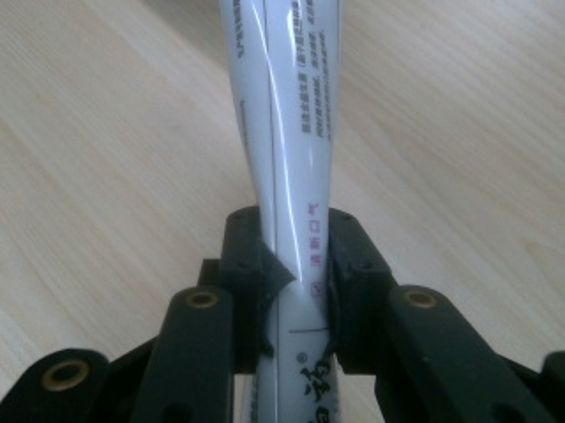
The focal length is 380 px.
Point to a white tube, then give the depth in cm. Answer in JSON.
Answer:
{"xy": [285, 113], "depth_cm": 8.7}

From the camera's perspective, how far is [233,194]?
0.192 meters

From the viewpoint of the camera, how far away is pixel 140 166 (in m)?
0.193

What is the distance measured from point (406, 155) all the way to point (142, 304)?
152 millimetres

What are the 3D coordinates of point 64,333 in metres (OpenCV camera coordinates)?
(-0.102, 0.058, 0.171)

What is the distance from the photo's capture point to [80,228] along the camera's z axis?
7.21 inches

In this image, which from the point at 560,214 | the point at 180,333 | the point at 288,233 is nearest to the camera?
the point at 180,333

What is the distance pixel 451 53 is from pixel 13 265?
0.256 metres

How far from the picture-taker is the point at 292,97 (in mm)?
87

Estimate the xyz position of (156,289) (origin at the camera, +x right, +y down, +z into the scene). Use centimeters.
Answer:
(-6.0, 3.8, 17.8)

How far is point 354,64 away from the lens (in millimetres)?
215

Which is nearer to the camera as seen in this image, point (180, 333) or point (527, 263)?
point (180, 333)

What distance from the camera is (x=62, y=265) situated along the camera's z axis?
0.585 ft

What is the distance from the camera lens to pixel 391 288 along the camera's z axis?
7.8 centimetres

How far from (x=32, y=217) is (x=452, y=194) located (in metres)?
0.212

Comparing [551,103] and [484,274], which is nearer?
[484,274]

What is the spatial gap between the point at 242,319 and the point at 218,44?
181 millimetres

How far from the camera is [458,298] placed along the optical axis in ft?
0.613
